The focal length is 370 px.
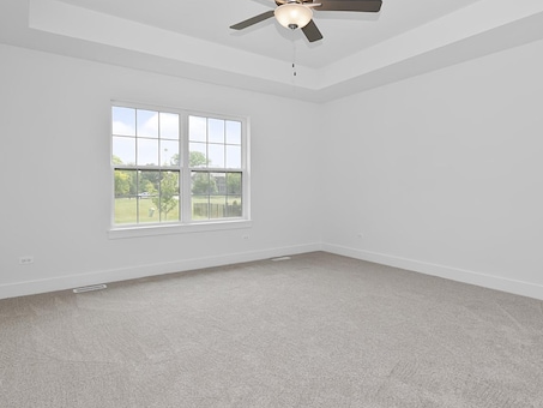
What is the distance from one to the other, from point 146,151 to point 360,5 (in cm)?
336

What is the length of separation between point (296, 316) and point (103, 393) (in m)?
1.67

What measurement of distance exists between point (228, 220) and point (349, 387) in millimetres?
3716

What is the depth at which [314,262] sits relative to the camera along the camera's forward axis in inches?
222

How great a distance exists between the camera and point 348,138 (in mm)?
5956

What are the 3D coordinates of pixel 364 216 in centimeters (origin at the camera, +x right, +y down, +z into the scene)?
(148, 19, 573)

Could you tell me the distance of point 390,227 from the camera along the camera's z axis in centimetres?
534

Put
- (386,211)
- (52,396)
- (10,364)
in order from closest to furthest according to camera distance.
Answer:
(52,396), (10,364), (386,211)

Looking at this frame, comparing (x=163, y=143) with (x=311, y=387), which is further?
(x=163, y=143)

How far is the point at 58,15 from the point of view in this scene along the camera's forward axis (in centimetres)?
368

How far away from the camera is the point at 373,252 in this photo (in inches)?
221

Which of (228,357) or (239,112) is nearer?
(228,357)

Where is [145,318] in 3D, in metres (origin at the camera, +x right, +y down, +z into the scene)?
(-1.11, 1.01, 3.42)

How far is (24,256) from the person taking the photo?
418 cm

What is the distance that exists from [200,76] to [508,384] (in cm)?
463

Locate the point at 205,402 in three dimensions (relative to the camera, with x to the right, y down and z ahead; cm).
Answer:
(-36, 109, 211)

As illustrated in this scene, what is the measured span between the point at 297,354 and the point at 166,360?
90cm

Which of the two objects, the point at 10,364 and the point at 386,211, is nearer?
the point at 10,364

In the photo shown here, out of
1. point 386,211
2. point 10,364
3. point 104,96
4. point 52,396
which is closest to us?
point 52,396

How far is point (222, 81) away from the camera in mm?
5182

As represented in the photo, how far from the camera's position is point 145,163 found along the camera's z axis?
495cm

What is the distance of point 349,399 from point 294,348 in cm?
71

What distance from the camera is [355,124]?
5.82 meters
